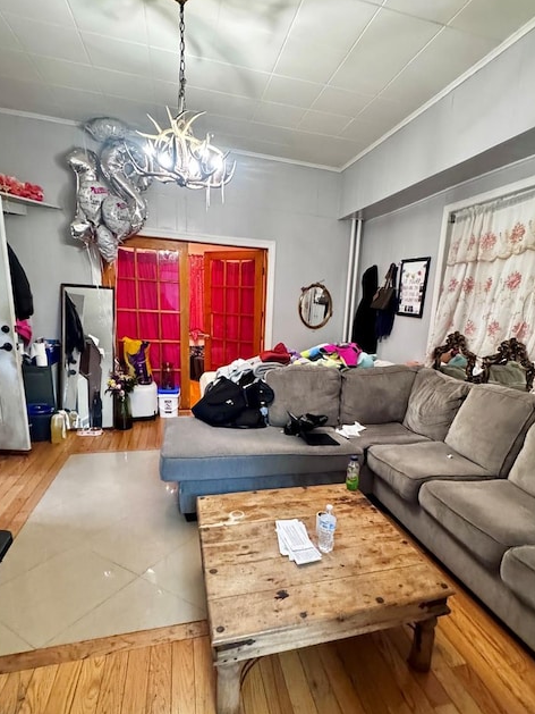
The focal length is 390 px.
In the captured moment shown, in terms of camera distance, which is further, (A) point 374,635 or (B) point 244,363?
(B) point 244,363

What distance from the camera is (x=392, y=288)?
159 inches

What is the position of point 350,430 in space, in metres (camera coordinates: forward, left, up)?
(2.90, -0.64, -0.58)

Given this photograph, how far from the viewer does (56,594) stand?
178cm

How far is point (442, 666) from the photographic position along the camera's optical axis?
1.40m

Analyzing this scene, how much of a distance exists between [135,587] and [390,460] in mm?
1595

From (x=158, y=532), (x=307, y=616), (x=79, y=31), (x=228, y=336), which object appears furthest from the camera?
(x=228, y=336)

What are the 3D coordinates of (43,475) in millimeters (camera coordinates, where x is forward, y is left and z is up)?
(3025, 1706, -925)

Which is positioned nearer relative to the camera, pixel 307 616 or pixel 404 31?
pixel 307 616

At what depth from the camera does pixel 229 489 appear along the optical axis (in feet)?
7.91

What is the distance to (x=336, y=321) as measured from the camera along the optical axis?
4940 mm

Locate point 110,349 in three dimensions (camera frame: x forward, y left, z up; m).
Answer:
(4.17, 1.60, 0.05)

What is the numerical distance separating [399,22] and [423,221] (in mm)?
1658

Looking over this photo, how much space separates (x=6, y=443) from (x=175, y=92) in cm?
315

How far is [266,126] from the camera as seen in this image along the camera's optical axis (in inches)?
149

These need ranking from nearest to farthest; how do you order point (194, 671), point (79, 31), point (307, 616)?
1. point (307, 616)
2. point (194, 671)
3. point (79, 31)

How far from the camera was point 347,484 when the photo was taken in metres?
2.13

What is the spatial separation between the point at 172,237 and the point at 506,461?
379 cm

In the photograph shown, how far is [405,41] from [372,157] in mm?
1495

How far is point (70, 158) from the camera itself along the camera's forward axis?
389 centimetres

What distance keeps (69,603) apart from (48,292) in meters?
3.21

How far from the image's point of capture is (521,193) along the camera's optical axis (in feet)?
8.75

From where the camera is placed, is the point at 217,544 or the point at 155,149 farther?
the point at 155,149
